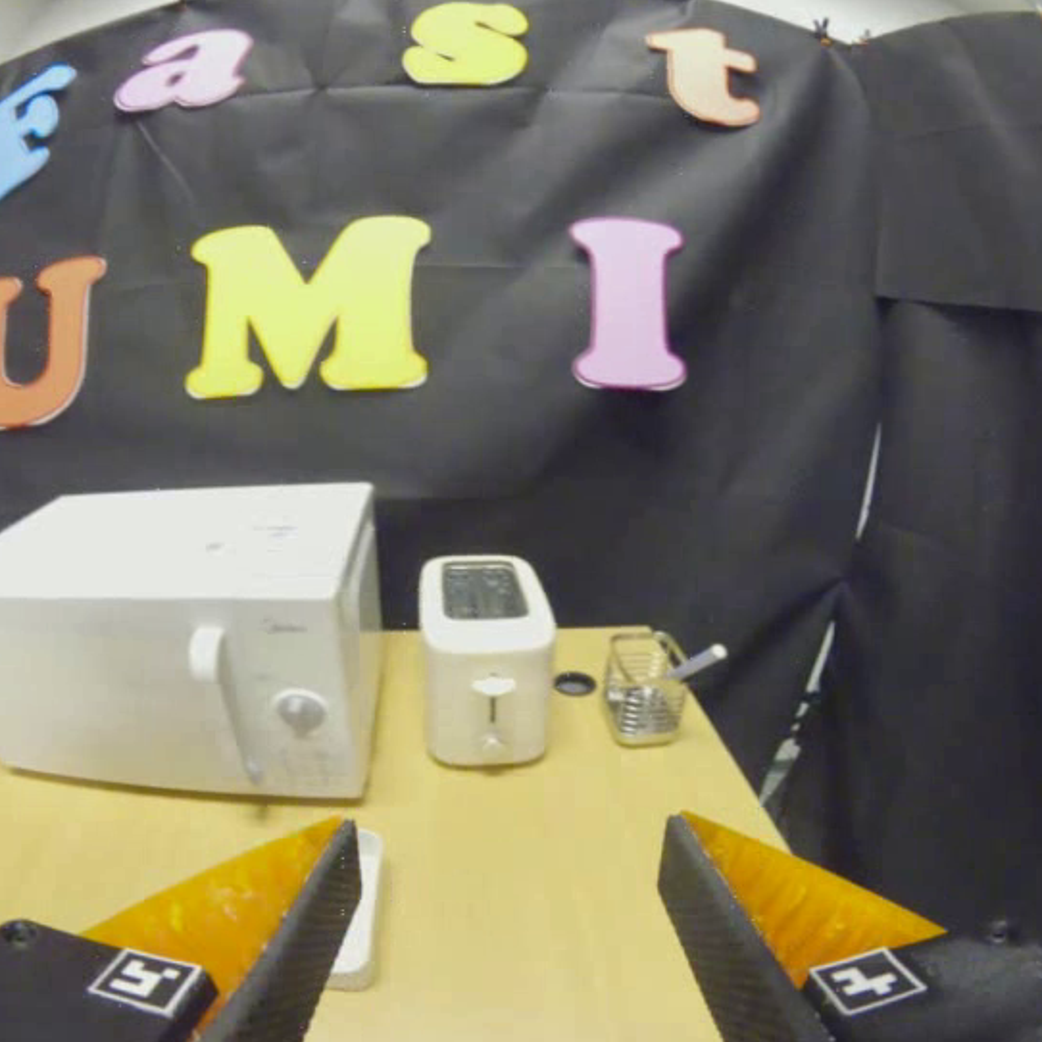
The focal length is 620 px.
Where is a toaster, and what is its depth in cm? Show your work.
Pixel: (487, 656)
Opposite edges: (425, 662), (550, 662)
Size in pixels = 550 - 425 = 125 px
Physical size: about 11.3 cm
Depth = focal length * physical size / size in pixels = 620 * 11.3 / 125 = 56.0 cm
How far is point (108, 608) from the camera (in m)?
0.423
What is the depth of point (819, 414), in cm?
87.0
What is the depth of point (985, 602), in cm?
67.8
